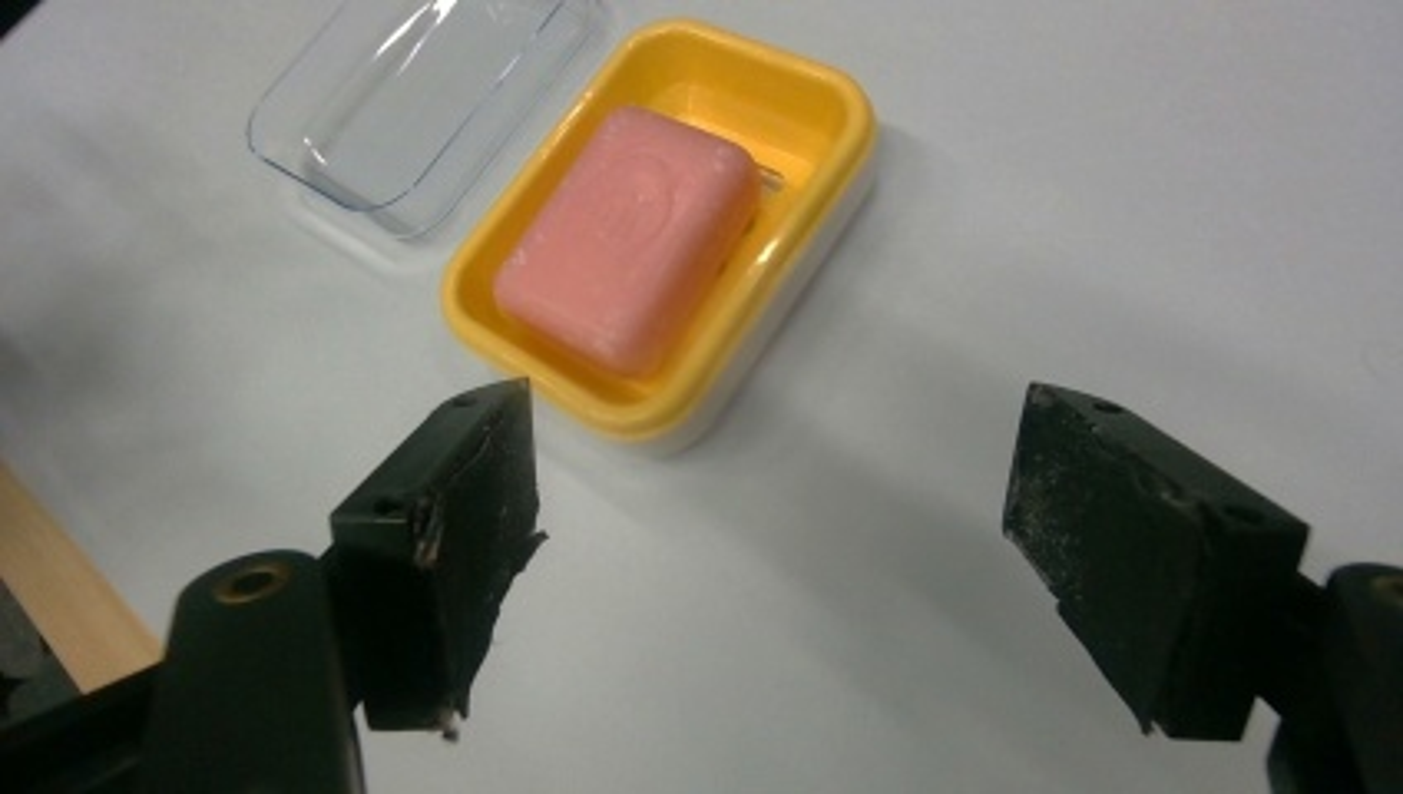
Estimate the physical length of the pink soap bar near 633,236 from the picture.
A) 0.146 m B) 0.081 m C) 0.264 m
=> B
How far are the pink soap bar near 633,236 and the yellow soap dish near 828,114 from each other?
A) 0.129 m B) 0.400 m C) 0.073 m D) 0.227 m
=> C
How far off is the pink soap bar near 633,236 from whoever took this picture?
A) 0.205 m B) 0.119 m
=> A
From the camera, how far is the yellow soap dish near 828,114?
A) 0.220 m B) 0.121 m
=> A
